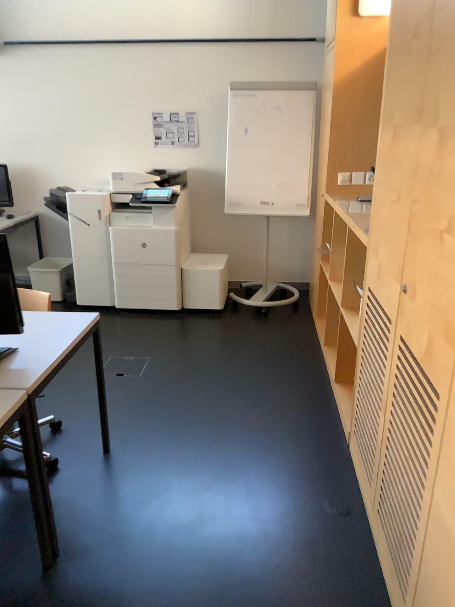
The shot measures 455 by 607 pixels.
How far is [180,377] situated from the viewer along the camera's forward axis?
10.6 feet

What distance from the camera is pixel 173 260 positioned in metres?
4.18

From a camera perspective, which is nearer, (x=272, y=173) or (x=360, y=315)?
(x=360, y=315)

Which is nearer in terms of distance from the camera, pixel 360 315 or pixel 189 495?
pixel 189 495

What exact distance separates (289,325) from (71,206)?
2053 millimetres

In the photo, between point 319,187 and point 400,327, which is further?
point 319,187

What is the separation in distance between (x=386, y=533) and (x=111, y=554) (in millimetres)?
1007

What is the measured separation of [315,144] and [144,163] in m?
1.58

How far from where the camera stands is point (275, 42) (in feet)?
14.0

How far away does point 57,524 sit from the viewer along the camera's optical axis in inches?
80.5

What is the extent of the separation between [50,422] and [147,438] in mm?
544

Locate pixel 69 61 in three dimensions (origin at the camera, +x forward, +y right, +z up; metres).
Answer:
(4.46, -1.39, 2.07)

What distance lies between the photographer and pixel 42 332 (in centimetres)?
207

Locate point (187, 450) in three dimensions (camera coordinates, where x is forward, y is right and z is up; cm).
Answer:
(251, -19, -76)

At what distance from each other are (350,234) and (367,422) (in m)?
1.18

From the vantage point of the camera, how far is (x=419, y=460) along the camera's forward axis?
1442mm

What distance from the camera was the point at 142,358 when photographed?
349 cm

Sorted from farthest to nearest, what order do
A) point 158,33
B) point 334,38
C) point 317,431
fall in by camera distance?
point 158,33, point 334,38, point 317,431

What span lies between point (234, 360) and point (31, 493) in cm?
189

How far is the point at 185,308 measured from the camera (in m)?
4.38

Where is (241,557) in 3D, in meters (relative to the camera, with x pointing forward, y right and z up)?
(1.89, 0.06, -0.97)

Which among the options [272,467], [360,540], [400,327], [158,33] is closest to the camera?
[400,327]

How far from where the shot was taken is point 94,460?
7.95 feet
